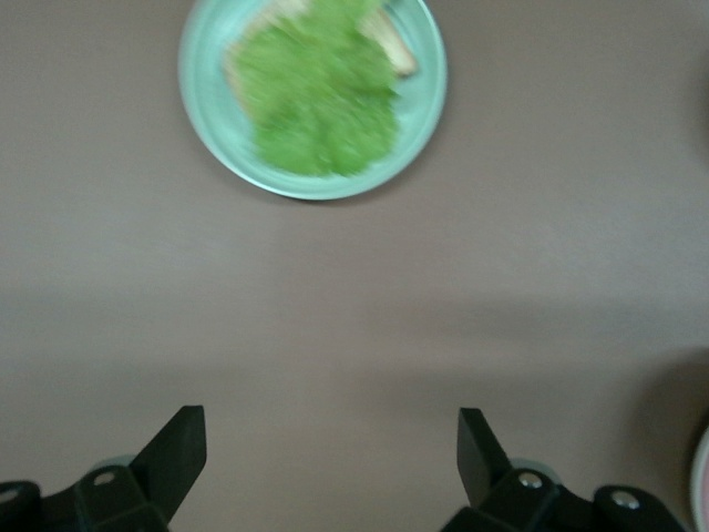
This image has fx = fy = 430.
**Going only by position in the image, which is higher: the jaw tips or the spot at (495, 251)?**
The spot at (495, 251)

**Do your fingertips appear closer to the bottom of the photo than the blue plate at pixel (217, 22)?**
Yes

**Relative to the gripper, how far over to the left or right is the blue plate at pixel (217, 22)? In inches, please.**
Left 3.9 inches

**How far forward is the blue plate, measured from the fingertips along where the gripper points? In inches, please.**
7.5 inches

